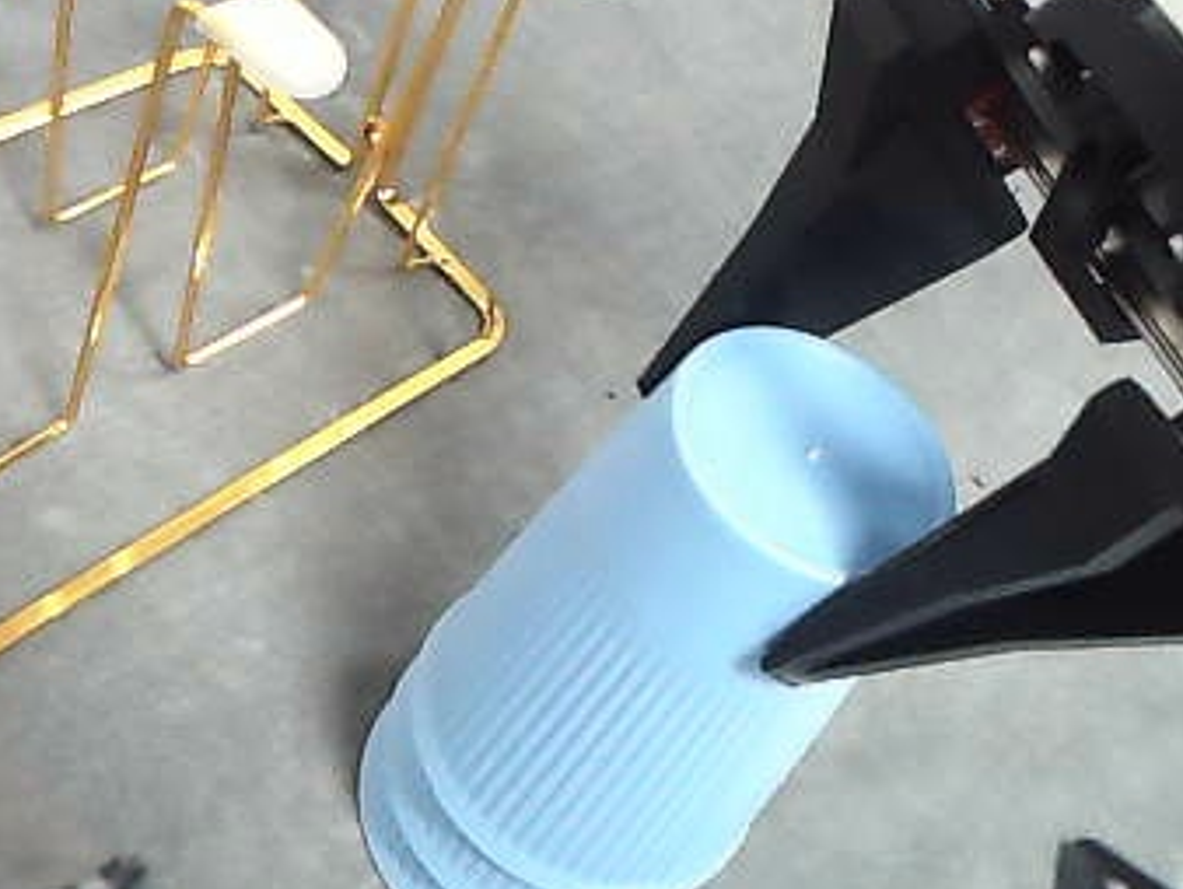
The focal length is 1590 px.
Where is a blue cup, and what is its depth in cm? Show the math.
Position in the image: (586, 740)
Opposite edges: (520, 540), (789, 764)
Apparent size = sqrt((789 - 520)**2 + (764 - 540)**2) = 350 px
Physical size ~ 6.7 cm
Depth = focal length * physical size / apparent size = 1590 * 6.7 / 350 = 30.4 cm
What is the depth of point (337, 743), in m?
0.38
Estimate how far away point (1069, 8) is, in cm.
25.6
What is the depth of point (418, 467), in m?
0.44
